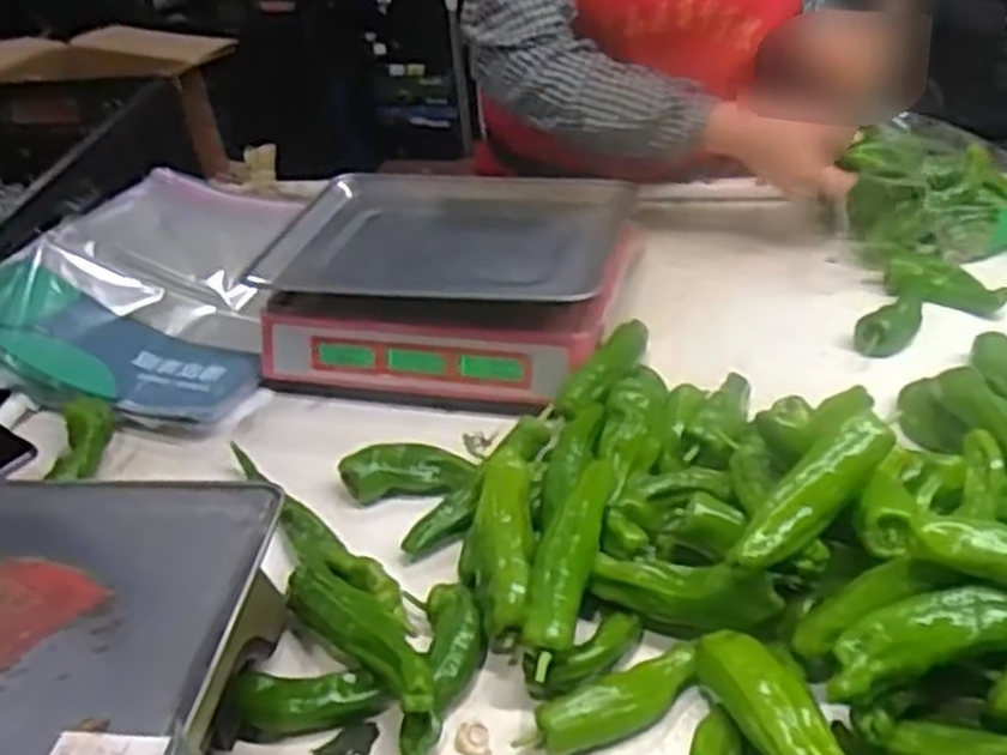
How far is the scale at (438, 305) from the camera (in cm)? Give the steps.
Opposite edges: (241, 280), (619, 290)
Real span ≈ 36.6 cm
Span in the image = √((619 − 241)² + (290 − 280)²) = 378 px
Focal length ≈ 960 px
Depth = focal length × real span ÷ span in the image = 960 × 36.6 ÷ 378 = 93.0 cm
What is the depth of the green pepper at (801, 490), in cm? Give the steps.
Opposite edges: (880, 419), (744, 568)
Real span ≈ 12.2 cm
Span in the image = √((880 − 744)² + (568 − 419)²) = 202 px
Depth = focal length × real span ÷ span in the image = 960 × 12.2 ÷ 202 = 58.0 cm
